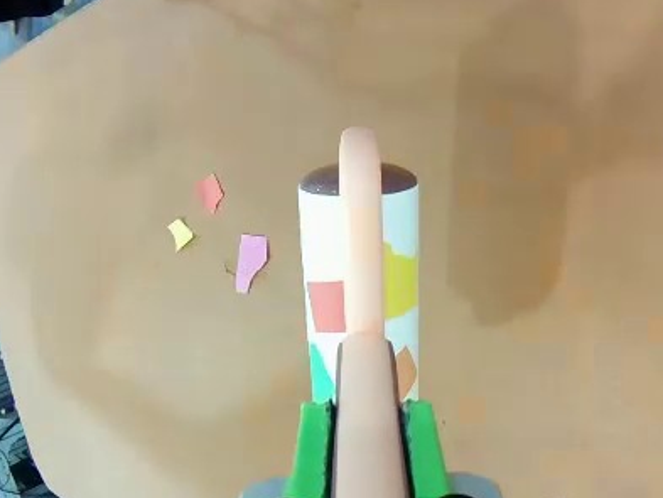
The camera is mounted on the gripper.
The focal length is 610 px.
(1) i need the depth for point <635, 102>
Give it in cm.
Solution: 22.9 centimetres
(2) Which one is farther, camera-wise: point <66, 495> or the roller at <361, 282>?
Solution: point <66, 495>
